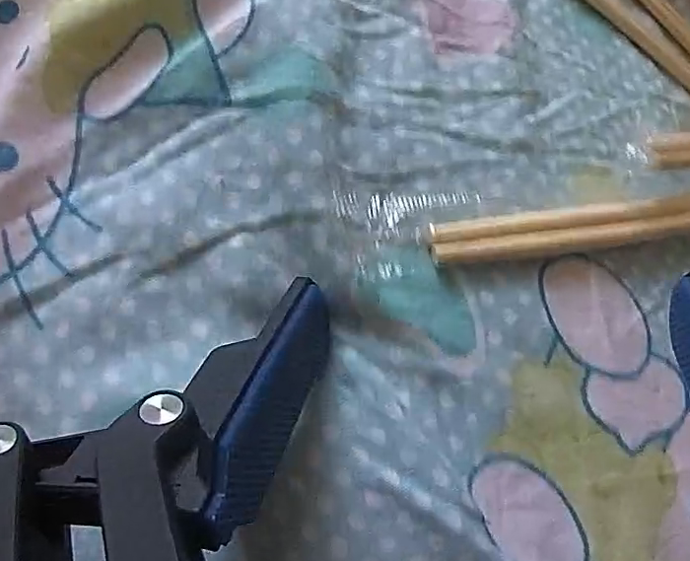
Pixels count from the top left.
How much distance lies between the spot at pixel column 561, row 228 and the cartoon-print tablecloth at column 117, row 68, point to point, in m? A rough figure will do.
~0.11 meters.
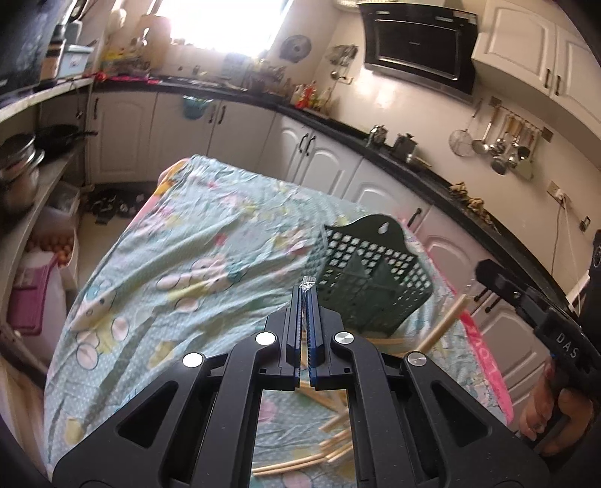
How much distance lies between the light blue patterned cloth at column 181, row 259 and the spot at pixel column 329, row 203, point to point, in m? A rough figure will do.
~0.47 meters.
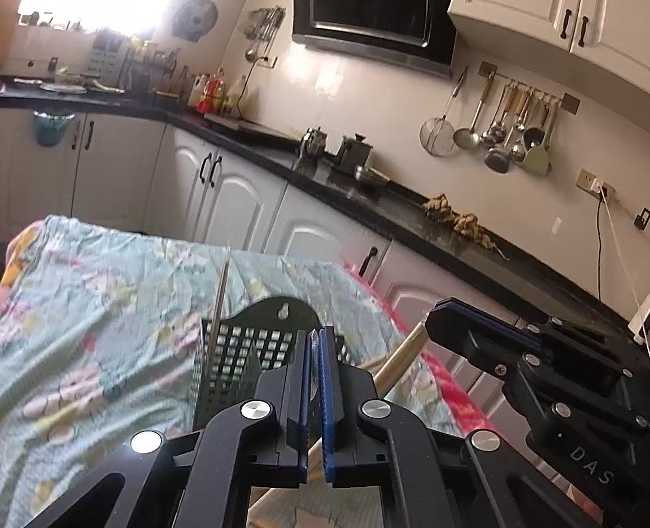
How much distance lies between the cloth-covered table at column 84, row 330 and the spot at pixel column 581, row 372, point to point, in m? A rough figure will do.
~0.51 meters.
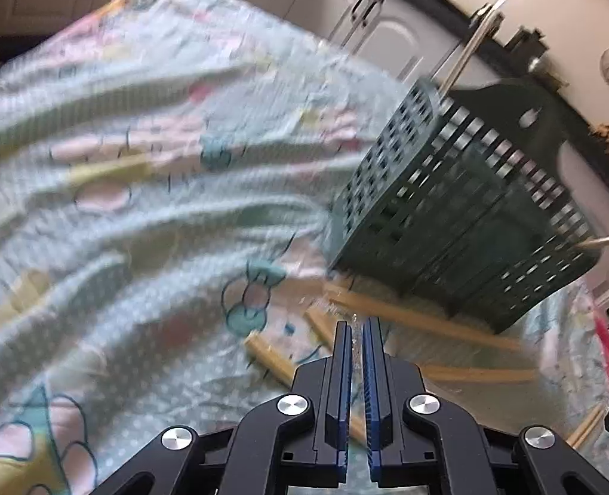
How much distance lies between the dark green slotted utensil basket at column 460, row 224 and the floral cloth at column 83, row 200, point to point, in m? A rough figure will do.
~0.22 meters.
